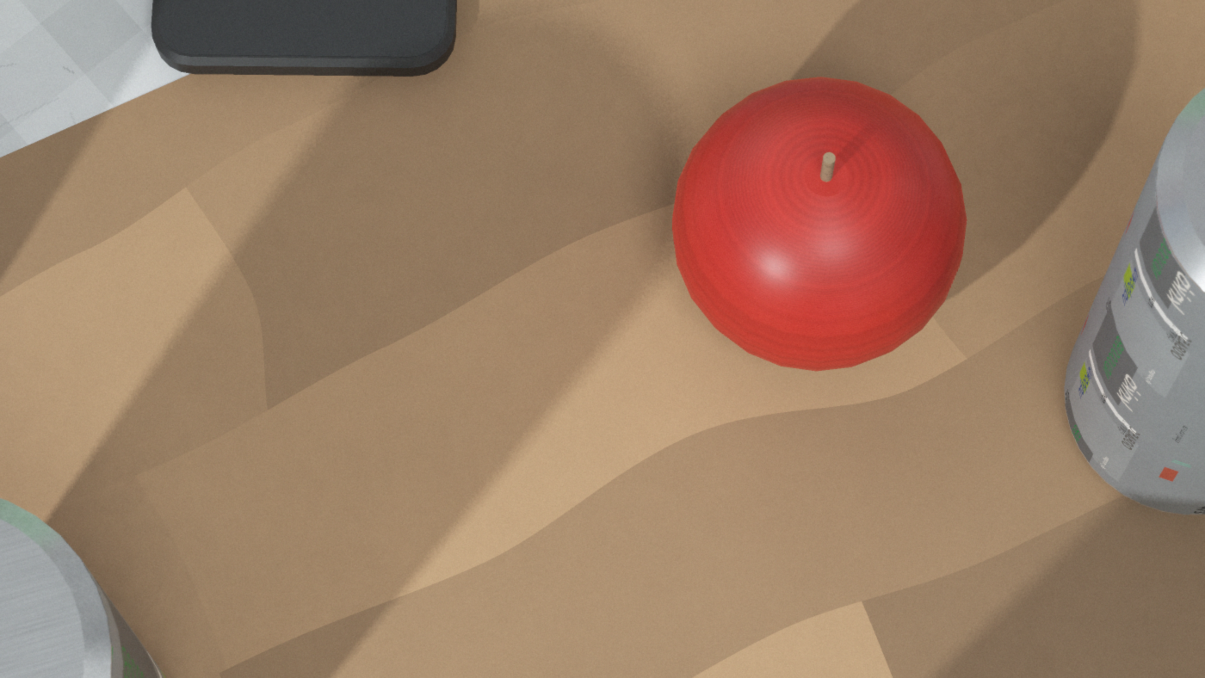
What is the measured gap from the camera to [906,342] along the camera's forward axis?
68.0 centimetres

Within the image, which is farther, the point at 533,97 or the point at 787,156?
the point at 533,97

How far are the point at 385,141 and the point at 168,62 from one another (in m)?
0.05

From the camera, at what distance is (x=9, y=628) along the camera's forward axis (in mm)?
537

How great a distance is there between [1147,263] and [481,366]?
6.74 inches

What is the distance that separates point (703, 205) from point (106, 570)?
152 mm

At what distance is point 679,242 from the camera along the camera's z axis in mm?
650

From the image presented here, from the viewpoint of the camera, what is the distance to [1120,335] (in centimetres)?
60.2

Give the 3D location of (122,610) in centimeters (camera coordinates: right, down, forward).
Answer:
(-10.3, 5.8, 66.3)

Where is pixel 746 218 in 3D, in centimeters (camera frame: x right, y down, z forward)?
(3.0, -2.5, 63.2)

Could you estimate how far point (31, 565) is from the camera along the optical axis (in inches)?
21.29

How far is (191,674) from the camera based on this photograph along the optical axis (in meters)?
0.66

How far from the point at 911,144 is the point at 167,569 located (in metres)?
0.18

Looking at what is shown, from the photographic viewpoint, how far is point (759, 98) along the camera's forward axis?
647 mm

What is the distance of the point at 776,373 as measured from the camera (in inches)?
26.68

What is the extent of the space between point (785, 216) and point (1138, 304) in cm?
8.2

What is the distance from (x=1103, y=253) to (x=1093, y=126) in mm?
30

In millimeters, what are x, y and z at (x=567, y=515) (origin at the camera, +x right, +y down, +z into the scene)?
(-8, 38, 668)

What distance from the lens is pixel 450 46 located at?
69.7 cm

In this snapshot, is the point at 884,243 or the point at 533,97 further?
the point at 533,97

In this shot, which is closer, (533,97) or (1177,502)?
(1177,502)
